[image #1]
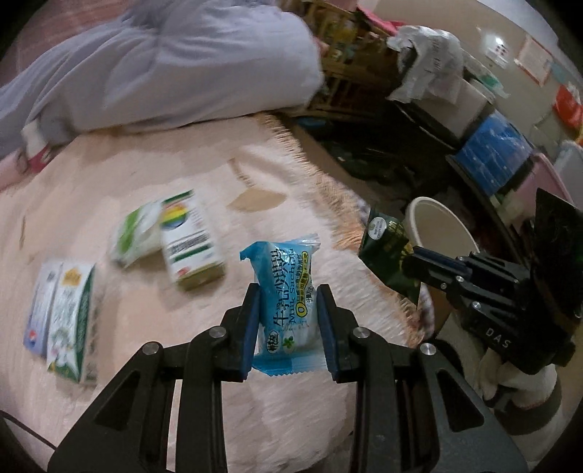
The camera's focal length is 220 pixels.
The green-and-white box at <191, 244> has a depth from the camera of 0.201m.
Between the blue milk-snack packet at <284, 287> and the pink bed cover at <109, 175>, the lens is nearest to the blue milk-snack packet.
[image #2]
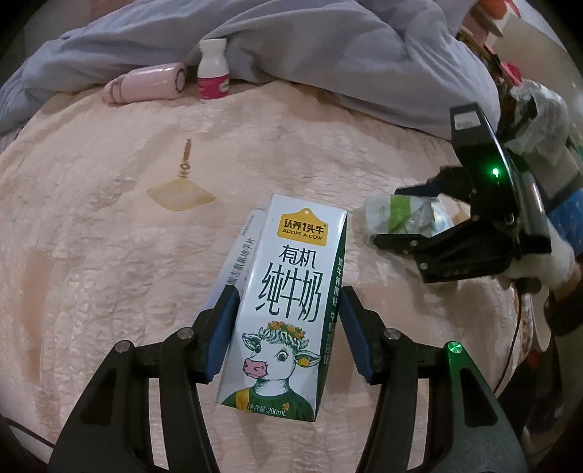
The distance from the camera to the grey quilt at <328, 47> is 0.226m.
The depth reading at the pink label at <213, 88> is 0.269m.
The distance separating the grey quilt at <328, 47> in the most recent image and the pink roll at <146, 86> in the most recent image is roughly 0.281m.
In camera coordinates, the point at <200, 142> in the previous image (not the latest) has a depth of 0.306m.
